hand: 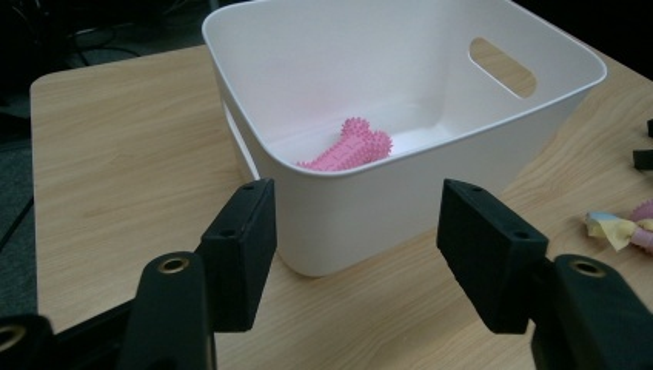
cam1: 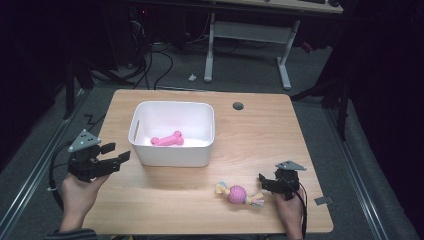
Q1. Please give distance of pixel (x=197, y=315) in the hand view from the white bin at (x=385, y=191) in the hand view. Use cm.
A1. ~15.1 cm

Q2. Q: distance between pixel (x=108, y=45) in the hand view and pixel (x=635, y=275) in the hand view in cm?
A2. Just about 196.9 cm.

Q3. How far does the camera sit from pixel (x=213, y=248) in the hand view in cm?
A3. Its depth is about 7.1 cm.

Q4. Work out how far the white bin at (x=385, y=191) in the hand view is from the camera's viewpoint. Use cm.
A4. I'd say 19.3 cm.

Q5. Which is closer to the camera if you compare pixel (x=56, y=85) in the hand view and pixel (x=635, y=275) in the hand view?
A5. Pixel (x=635, y=275) in the hand view, it seems.

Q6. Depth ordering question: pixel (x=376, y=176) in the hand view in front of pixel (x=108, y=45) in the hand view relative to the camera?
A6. Yes

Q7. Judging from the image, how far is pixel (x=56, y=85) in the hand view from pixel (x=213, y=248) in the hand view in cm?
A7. About 46.6 cm, straight-line.

